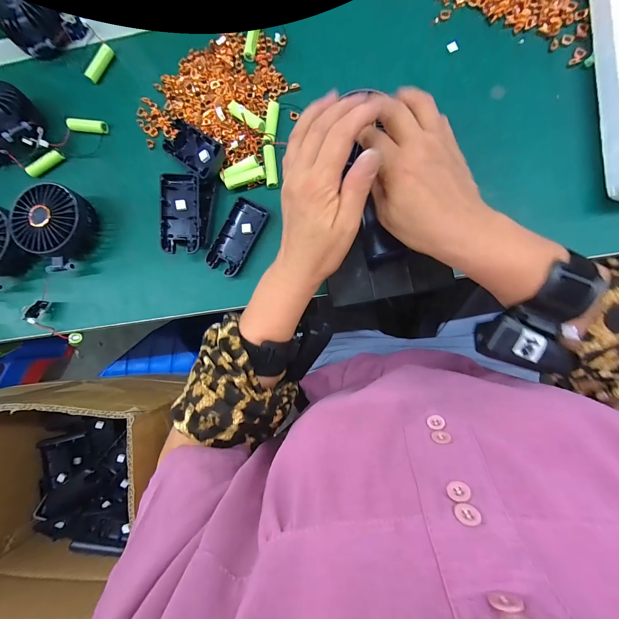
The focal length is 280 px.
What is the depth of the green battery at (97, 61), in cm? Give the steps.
Edges: (110, 47), (89, 80)
Actual size ≈ 5.3 cm
Size in pixels = sqrt((110 - 89)^2 + (80 - 47)^2) = 39 px
Depth = focal length * actual size / size in pixels = 280 * 5.3 / 39 = 38.1 cm
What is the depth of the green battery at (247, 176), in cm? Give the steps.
Edges: (224, 184), (264, 172)
Actual size ≈ 5.2 cm
Size in pixels = sqrt((264 - 224)^2 + (184 - 172)^2) = 42 px
Depth = focal length * actual size / size in pixels = 280 * 5.2 / 42 = 34.7 cm
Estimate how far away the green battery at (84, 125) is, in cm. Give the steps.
Edges: (65, 124), (108, 128)
Actual size ≈ 5.7 cm
Size in pixels = sqrt((108 - 65)^2 + (128 - 124)^2) = 43 px
Depth = focal length * actual size / size in pixels = 280 * 5.7 / 43 = 37.1 cm
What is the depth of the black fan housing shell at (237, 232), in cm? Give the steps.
Edges: (261, 206), (224, 274)
Actual size ≈ 9.5 cm
Size in pixels = sqrt((261 - 224)^2 + (274 - 206)^2) = 77 px
Depth = focal length * actual size / size in pixels = 280 * 9.5 / 77 = 34.5 cm
